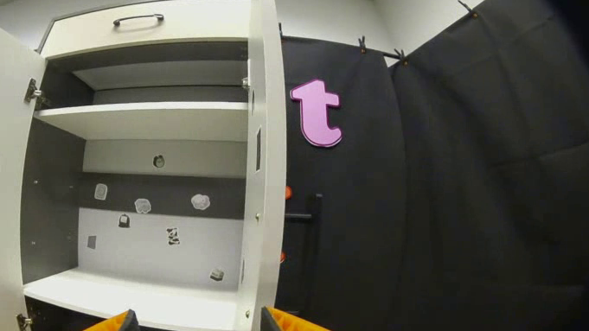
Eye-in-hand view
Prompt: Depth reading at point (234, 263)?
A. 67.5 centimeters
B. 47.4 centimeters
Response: A. 67.5 centimeters

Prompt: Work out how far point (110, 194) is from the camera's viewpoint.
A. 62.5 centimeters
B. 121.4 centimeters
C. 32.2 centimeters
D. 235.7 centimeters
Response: A. 62.5 centimeters

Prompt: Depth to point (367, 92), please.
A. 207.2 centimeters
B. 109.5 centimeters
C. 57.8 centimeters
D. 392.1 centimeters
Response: B. 109.5 centimeters

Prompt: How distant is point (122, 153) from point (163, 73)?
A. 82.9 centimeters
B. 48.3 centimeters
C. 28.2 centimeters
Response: C. 28.2 centimeters

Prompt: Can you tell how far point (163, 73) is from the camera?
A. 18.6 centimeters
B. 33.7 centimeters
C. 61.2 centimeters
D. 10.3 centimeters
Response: C. 61.2 centimeters

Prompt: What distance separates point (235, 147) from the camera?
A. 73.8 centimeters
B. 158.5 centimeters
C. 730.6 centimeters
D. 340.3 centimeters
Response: A. 73.8 centimeters

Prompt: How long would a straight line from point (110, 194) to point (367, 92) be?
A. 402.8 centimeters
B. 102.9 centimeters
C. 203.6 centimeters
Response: B. 102.9 centimeters

